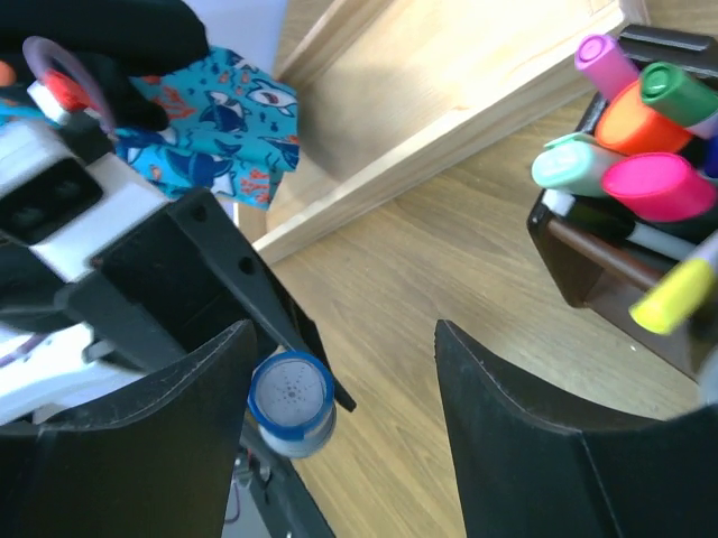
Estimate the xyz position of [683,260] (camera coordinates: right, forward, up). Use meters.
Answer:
(0.134, 0.181, 0.004)

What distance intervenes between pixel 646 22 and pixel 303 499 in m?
0.618

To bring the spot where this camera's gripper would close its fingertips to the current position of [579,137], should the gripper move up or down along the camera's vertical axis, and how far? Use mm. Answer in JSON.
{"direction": "up", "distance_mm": 69}

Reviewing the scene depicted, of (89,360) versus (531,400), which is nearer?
(531,400)

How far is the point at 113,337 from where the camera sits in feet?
0.630

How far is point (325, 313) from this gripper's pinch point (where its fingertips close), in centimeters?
42.6

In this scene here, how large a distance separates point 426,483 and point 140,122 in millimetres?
429

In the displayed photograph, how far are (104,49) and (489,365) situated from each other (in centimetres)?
38.2

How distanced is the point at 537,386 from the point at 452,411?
0.038 m

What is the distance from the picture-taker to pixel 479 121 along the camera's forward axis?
0.344 m

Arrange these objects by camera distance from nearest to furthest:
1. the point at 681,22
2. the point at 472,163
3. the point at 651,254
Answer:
the point at 651,254 → the point at 681,22 → the point at 472,163

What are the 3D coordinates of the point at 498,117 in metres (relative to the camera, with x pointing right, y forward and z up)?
(0.106, 0.340, 0.120)

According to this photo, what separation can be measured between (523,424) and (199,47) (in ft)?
1.343

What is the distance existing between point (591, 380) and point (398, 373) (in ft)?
0.649

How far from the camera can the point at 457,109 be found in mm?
348

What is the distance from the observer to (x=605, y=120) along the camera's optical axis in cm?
15.9

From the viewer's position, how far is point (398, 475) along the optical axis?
448 mm

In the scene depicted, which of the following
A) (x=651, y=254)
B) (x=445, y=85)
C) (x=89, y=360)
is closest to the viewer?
(x=651, y=254)

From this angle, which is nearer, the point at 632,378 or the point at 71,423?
the point at 71,423

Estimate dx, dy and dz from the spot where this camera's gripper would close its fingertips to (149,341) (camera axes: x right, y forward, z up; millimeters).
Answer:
(-89, 47, -12)

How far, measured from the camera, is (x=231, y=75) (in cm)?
49.5

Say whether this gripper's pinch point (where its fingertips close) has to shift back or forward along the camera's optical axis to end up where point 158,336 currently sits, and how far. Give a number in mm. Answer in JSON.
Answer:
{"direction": "forward", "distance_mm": 48}

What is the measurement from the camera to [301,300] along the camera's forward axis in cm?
62.4

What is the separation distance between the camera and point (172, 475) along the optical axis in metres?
0.084

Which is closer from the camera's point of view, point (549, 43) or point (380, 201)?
point (549, 43)

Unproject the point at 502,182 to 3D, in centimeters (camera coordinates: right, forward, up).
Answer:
(11.9, 37.2, 7.6)

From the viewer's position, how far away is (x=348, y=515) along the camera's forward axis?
510mm
